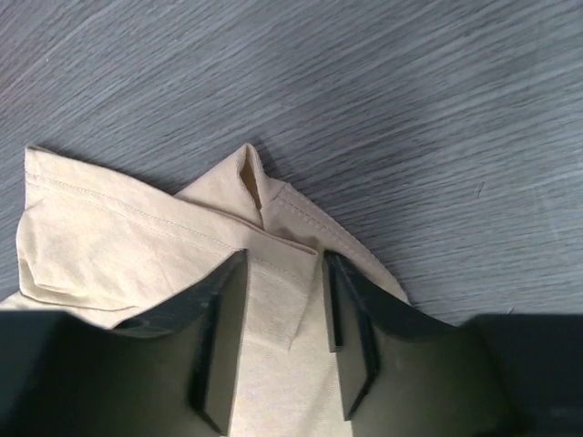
Q: Point 158,238 — depth, in cm? Return JSON.
A: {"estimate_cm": 18.0}
Q: Does point 348,180 or point 101,78 sit farther from the camera? Return JSON.
A: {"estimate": "point 101,78"}
Q: Which would the camera see as farther away: point 335,104 or point 78,141? Return JSON.
A: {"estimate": "point 78,141"}
